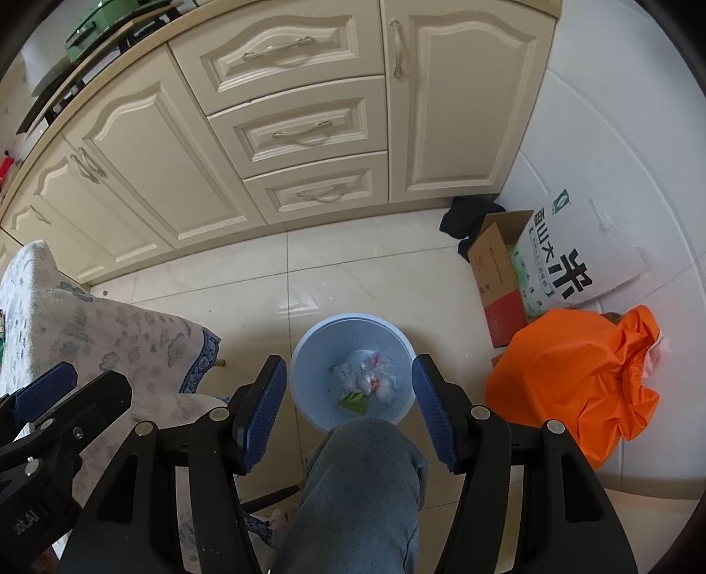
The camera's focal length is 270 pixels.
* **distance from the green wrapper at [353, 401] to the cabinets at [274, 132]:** 27.1in
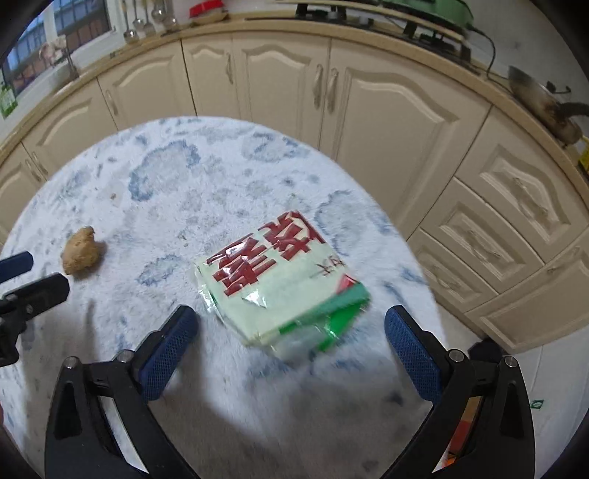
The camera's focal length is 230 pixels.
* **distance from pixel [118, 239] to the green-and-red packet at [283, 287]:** 5.2in
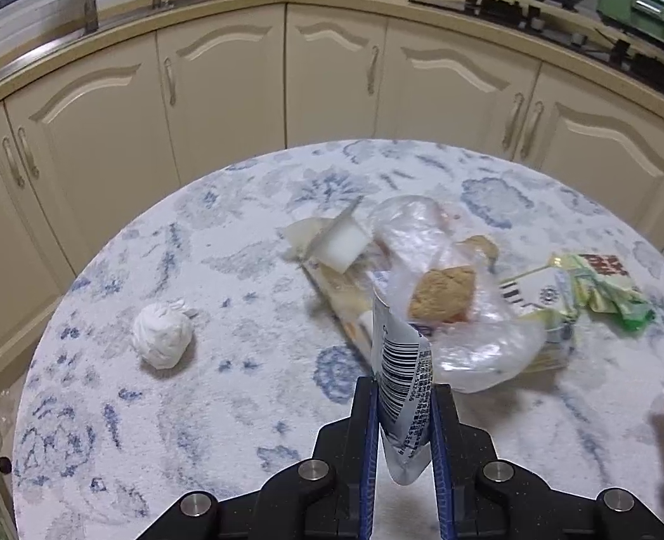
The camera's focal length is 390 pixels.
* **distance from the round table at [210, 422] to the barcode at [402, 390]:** 5.5in
